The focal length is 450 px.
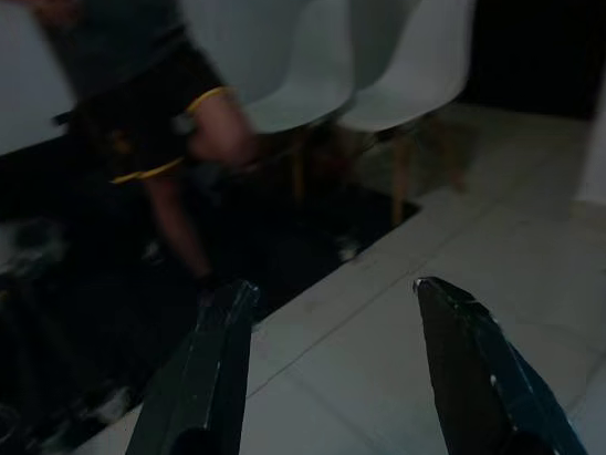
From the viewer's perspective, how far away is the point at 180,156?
3.629ft

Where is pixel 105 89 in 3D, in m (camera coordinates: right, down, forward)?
(-0.436, -0.306, 1.006)

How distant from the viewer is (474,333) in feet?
0.267

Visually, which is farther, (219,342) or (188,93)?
(188,93)

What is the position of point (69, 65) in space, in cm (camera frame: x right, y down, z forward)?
(-50.9, -35.1, 99.2)

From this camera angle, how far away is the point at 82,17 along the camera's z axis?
0.930m

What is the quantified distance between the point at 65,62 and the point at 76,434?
0.832 meters

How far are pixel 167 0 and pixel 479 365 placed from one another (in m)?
1.112

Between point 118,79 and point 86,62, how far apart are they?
0.070 meters

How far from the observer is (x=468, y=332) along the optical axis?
0.083m

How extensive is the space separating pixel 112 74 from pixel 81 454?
0.847 metres

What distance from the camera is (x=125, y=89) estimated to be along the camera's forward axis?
101.2cm

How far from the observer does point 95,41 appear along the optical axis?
3.158 feet

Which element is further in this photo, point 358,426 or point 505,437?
point 358,426

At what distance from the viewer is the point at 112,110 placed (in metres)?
1.025

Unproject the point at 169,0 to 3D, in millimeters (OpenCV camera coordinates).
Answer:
(-293, -500, 1005)

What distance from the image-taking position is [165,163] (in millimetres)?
1086

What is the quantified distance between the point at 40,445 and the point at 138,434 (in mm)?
1135

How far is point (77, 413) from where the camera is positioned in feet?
3.392
